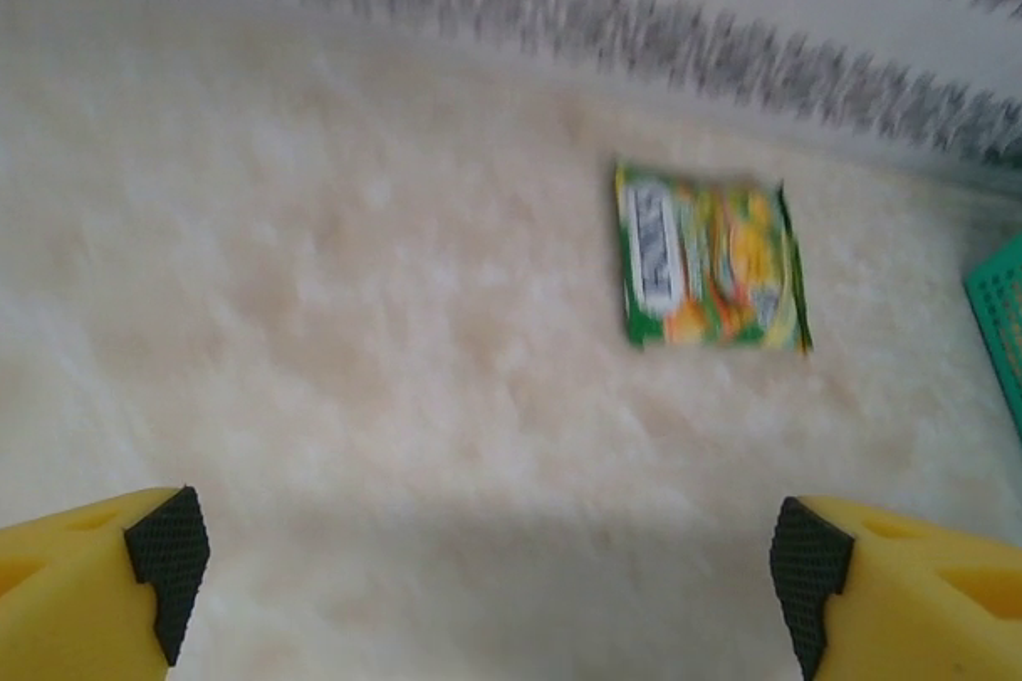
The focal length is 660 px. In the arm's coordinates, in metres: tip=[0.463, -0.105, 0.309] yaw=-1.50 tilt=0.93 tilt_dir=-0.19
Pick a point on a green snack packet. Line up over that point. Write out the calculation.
Green snack packet: pixel (709, 259)
Spot straight below the gripper: (301, 568)
Gap right in the image ≈ 0.247 m
Gap up in the image ≈ 0.202 m
Image right, in the arm's axes = (cos(yaw), sin(yaw)) = (cos(-1.50), sin(-1.50)) = (0.071, -0.997)
Image up, in the arm's axes = (-sin(yaw), cos(yaw)) = (0.997, 0.071)
Move = gap right × image right + gap up × image up = 0.247 × (0.071, -0.997) + 0.202 × (0.997, 0.071) = (0.219, -0.232) m
Goal = tip + move = (0.463, -0.105) + (0.219, -0.232) = (0.682, -0.337) m
Distance to move = √(0.219² + (-0.232)²) = 0.319 m
Already lined up (within 0.02 m)? 0.319 ≥ 0.02, so no
